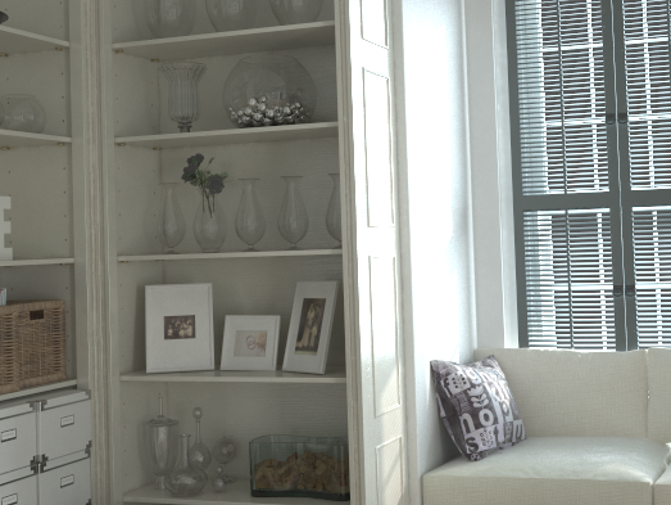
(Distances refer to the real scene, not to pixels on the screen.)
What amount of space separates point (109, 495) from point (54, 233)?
91 centimetres

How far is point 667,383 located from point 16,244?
241 centimetres

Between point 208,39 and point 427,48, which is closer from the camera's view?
point 208,39

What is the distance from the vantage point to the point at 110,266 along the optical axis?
3.93 m

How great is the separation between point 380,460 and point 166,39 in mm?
1577

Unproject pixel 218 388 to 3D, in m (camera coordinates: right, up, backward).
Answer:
(-0.42, -0.49, -4.20)

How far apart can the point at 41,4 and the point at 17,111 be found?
44 cm

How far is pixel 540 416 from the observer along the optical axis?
14.4ft

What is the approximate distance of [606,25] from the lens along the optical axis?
4394 mm

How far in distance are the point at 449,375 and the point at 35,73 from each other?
1801 mm

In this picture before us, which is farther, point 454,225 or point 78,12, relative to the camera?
point 454,225

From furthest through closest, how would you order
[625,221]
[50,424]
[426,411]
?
[625,221], [426,411], [50,424]

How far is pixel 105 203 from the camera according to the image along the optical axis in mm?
3918

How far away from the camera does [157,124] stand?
4.26 meters

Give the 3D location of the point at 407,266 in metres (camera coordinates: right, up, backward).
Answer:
(0.25, -0.05, -3.92)

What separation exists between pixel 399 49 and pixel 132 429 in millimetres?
1623

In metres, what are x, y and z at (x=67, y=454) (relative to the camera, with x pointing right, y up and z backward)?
(-0.85, -0.64, -3.74)

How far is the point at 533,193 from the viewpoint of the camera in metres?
4.60

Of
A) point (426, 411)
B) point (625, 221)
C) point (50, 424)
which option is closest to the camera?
point (50, 424)

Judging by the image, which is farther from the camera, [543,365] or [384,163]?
[543,365]

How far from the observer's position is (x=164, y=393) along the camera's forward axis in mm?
4272

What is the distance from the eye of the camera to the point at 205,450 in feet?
13.5

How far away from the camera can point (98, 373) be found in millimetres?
3942
